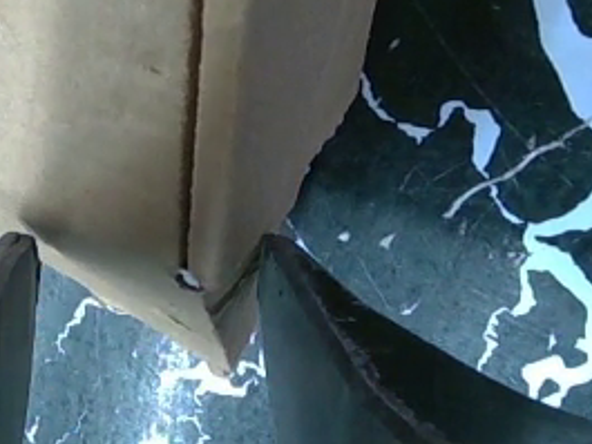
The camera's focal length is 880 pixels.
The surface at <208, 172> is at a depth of 115 mm.
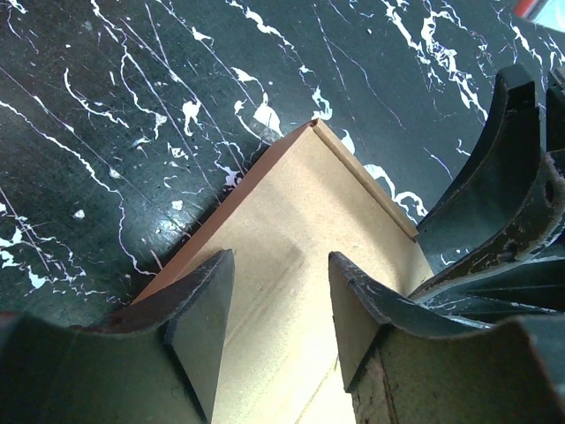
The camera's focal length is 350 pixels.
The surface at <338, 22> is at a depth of 248 mm.
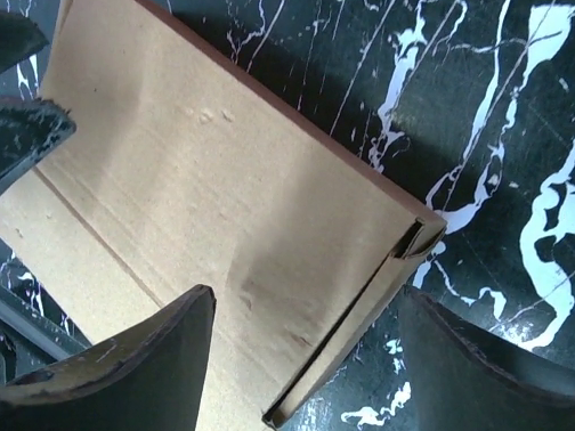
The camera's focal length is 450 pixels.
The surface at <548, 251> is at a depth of 155 mm.
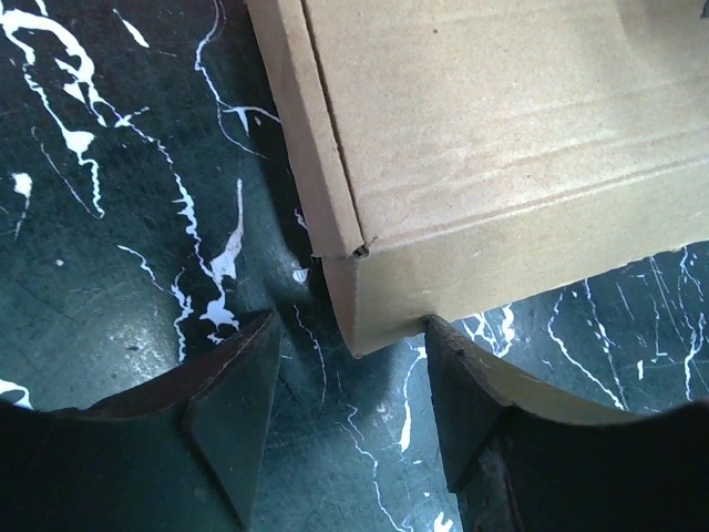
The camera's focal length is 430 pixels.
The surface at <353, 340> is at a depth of 143 mm.
